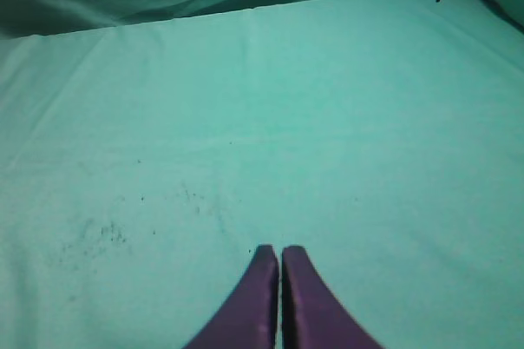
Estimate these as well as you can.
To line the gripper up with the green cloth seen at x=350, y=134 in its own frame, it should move 7.2 centimetres to the right and 7.3 centimetres down.
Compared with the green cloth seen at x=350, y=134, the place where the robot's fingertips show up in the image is lower.
